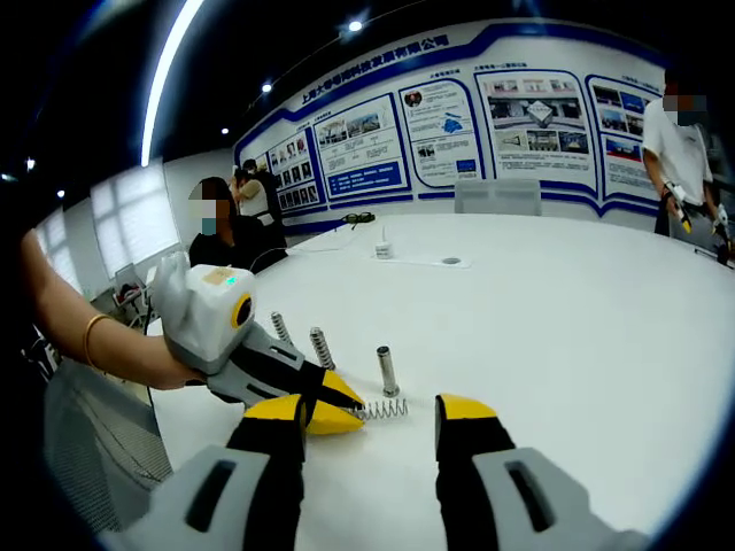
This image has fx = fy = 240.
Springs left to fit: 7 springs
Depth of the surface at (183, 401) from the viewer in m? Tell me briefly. In this image, the depth of the surface at (183, 401) is roughly 0.231 m.
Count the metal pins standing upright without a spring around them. There is one upright metal pin without a spring around it.
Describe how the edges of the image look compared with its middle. The image has a strong fisheye distortion, with dark, curved edges around a brighter middle.
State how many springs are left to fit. There are 7 springs left to fit.
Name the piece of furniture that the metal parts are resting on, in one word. Table
